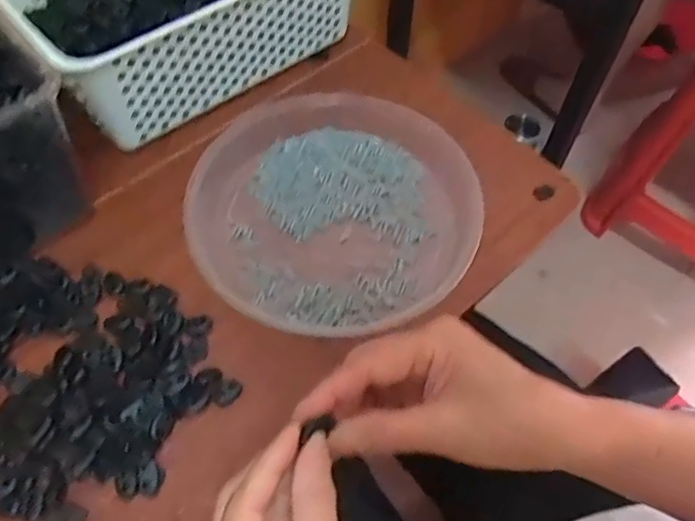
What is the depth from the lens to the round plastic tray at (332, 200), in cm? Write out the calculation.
Edges: (182, 213), (483, 213)
Actual size parallel to the image plane: about 24.9 cm
Apparent size = 483 - 182 = 301 px
Focal length: about 590 px
Depth = focal length * actual size / apparent size = 590 * 24.9 / 301 = 48.8 cm
